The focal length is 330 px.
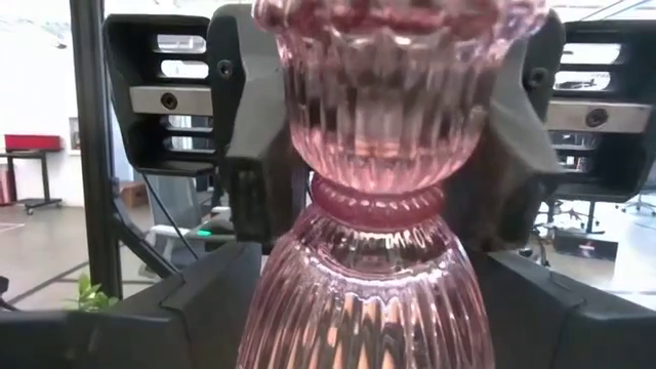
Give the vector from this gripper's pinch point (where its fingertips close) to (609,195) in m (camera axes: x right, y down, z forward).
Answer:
(0.096, -0.015, 0.014)

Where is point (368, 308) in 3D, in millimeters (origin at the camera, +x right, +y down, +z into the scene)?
(10, 29, 79)

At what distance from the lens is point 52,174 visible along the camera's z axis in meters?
4.304

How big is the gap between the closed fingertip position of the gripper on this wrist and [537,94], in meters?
0.078

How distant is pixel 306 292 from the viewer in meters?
0.082

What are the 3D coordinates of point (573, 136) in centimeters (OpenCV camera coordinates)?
(9.2, -1.8, 12.2)

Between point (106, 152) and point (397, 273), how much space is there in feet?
1.877

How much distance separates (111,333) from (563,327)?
74 millimetres

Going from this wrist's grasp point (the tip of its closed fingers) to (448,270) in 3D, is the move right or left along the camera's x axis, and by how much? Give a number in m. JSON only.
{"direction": "right", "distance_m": 0.020}

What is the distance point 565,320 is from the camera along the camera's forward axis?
2.39 inches

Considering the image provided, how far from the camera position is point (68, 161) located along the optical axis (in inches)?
169.98

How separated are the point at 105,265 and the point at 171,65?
0.510 metres

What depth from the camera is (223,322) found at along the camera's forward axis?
7.5 centimetres

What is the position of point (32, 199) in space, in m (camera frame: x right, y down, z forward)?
(-3.818, 0.174, 4.277)

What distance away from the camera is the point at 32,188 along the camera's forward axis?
4.264 m

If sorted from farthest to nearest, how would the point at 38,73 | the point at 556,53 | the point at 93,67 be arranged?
the point at 38,73 → the point at 93,67 → the point at 556,53

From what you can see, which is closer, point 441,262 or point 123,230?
point 441,262

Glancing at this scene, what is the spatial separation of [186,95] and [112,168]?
1.637 feet

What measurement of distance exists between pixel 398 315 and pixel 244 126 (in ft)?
0.184

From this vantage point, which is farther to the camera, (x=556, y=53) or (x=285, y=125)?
(x=556, y=53)

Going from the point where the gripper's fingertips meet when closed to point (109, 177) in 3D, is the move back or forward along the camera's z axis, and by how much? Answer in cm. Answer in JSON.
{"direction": "forward", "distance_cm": 41.5}

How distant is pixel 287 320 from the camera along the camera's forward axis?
0.081 meters

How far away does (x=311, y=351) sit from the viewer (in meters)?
0.078

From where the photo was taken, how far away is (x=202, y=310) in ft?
0.211

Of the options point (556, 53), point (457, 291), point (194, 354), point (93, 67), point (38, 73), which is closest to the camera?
point (194, 354)

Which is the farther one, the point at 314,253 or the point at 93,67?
the point at 93,67
